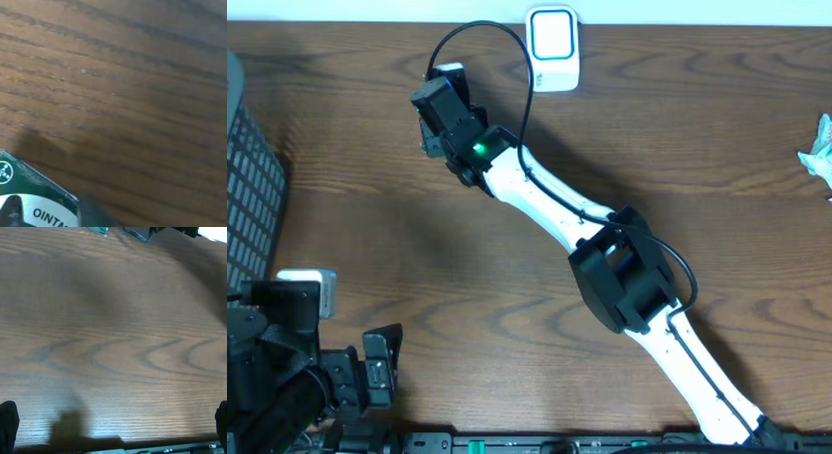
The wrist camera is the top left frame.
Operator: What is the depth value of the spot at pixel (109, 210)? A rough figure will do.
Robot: 14 centimetres
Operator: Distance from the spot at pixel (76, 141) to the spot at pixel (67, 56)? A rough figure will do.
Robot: 4 centimetres
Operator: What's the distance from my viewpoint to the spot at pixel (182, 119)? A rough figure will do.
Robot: 15 centimetres
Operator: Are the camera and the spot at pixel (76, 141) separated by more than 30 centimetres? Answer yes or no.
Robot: no
